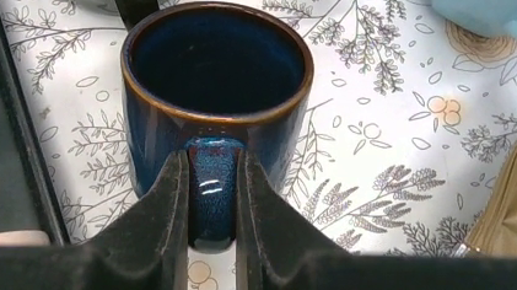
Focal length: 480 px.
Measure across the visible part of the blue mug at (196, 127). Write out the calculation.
Physical size ~ 5.6 cm
Endpoints: (127, 127), (300, 127)
Size in pixels = 300 - 127 = 173 px
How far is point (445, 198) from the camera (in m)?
0.226
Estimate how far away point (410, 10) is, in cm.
25.6
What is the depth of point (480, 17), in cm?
22.5
